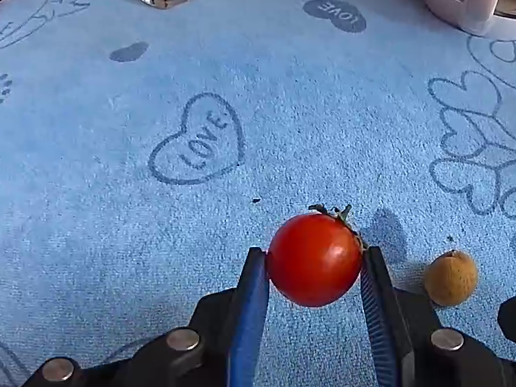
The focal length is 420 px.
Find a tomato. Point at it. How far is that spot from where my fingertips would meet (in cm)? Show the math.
Where the fingertips would meet: at (313, 261), depth ≈ 13.1 cm
Tomato: at (312, 263), depth ≈ 11.0 cm
Ahead = object depth - fingertip depth = 11.0 - 13.1 = -2.1 cm
Right of the fingertips ≈ 0.0 cm
Down from the fingertips ≈ -0.5 cm
Total distance = √(ahead² + right² + down²) = √((-2.1)² + 0.0² + (-0.5)²) = 2.2 cm
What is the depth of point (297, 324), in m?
0.18
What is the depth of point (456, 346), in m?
0.07
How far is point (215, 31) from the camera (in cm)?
36.5
